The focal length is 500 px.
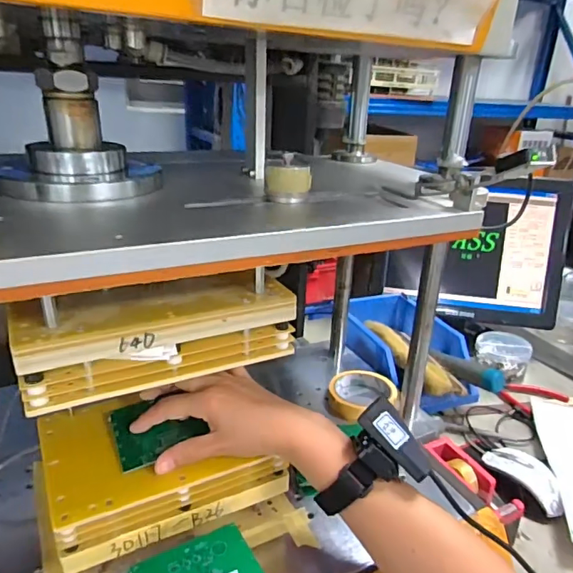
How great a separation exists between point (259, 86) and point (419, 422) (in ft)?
1.43

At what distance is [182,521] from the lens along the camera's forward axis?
1.383 feet

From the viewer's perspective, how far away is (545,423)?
74.2 centimetres

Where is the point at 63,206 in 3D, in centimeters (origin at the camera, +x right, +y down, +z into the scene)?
(-17.9, -6.3, 41.9)

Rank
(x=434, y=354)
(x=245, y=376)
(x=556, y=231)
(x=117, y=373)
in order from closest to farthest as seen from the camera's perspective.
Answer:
(x=117, y=373) → (x=245, y=376) → (x=434, y=354) → (x=556, y=231)

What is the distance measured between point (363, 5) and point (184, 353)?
0.868 ft

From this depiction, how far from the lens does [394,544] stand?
1.197ft

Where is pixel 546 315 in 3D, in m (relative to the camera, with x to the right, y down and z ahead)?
(0.480, 0.054, 0.884)

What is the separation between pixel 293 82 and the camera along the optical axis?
2.224 ft

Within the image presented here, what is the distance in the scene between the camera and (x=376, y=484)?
1.250 ft

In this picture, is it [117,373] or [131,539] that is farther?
[131,539]

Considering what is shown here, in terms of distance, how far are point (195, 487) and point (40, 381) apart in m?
0.16

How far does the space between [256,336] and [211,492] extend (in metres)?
0.15

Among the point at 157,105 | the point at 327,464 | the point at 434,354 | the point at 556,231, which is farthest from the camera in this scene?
the point at 157,105

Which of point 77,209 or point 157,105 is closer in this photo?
point 77,209

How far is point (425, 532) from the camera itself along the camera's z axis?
36.3 centimetres

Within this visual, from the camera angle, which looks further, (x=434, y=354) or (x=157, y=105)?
(x=157, y=105)

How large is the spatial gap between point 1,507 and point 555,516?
0.60m

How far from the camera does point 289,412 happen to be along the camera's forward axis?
425mm

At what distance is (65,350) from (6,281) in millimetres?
54

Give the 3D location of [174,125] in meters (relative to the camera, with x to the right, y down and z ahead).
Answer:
(-0.403, -0.589, 1.900)

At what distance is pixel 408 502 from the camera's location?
0.37 metres

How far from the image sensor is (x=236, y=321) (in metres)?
0.38
